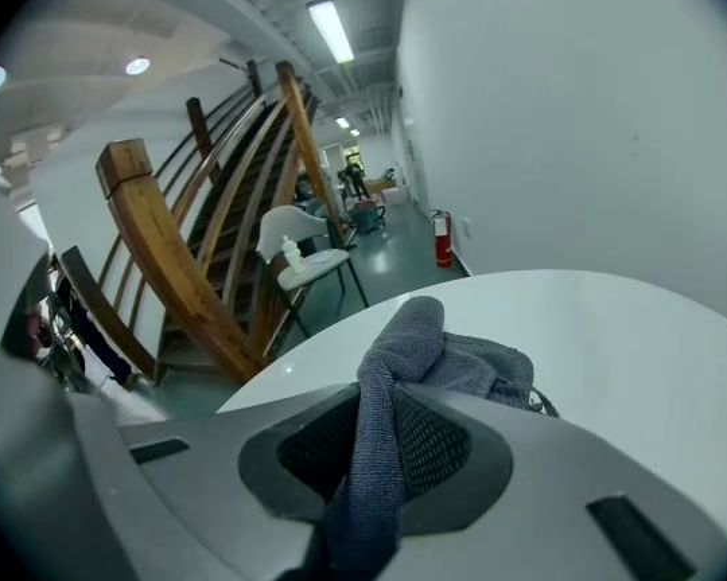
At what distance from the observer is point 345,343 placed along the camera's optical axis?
175 millimetres

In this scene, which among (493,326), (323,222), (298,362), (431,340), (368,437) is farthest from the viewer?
(323,222)

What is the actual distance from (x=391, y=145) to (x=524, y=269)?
4076 millimetres

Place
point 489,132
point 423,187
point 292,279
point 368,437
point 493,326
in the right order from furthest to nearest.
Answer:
point 423,187, point 292,279, point 489,132, point 493,326, point 368,437

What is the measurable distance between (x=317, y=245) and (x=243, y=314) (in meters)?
0.989

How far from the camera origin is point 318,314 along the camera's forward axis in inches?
61.21

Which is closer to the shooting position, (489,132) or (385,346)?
(385,346)

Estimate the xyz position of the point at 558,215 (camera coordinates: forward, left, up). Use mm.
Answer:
(364, -486, 191)

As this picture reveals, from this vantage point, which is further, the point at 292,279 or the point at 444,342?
the point at 292,279

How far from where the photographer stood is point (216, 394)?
3.517 feet

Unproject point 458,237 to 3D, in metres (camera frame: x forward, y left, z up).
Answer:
(1.397, -0.708, 0.402)

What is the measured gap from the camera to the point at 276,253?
123.5 cm

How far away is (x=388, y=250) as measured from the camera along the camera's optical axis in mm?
2199

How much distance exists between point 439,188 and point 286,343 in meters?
1.736

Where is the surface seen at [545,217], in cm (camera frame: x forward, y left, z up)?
(41.5, -49.7, 20.4)

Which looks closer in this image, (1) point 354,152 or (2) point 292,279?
(2) point 292,279

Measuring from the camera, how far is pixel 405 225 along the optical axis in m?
2.749

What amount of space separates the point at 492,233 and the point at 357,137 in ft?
12.997

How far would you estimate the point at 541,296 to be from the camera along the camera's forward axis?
0.143 metres

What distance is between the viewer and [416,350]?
114mm

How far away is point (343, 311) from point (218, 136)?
3275mm

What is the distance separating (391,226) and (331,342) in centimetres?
288.4

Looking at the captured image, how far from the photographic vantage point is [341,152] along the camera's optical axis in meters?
3.710
